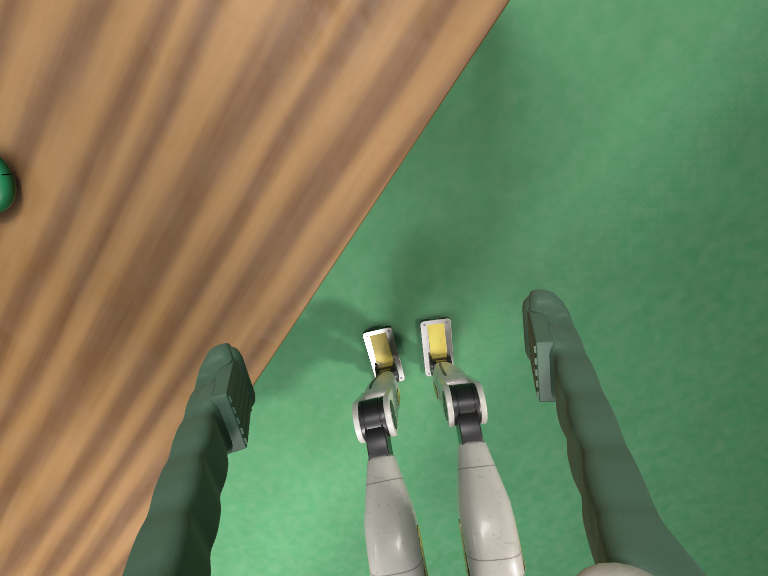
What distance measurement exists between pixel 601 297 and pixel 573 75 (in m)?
0.720

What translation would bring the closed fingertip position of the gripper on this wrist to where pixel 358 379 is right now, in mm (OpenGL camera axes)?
(-96, -316, -1254)

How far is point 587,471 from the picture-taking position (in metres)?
0.083

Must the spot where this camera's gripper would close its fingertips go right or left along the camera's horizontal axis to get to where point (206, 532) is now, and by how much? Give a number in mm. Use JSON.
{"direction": "left", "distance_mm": 47}

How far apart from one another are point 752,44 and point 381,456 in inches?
59.66

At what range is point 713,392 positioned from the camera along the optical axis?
4.807ft

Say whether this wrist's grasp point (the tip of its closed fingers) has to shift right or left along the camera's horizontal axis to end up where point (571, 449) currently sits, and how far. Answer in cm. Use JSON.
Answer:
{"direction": "right", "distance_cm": 4.9}

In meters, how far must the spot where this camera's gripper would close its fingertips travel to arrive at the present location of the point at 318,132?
0.271

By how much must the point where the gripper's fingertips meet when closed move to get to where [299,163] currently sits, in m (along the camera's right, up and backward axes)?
(-0.084, 0.151, -0.204)

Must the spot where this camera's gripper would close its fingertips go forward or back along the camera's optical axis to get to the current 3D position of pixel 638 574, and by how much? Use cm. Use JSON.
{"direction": "back", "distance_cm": 11.5}

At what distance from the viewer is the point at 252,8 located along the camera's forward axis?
33.6 centimetres

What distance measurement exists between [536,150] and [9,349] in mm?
1262

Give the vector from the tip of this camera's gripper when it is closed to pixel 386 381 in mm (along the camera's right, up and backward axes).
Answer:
(7, -235, -894)

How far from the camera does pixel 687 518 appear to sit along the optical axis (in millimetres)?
1679

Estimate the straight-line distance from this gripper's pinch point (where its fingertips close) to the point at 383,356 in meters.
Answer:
1.193

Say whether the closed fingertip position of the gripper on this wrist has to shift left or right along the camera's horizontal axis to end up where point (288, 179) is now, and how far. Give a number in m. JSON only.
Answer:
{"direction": "left", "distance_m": 0.096}

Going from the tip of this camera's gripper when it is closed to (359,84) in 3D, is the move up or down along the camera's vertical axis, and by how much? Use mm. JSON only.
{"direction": "up", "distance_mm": 218}

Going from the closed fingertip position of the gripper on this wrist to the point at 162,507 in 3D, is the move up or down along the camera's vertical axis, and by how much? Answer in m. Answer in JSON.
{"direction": "down", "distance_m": 0.027}

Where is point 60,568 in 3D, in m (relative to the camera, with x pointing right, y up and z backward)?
(-0.476, -0.412, -0.559)

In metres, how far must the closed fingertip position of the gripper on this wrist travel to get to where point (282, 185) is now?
0.268
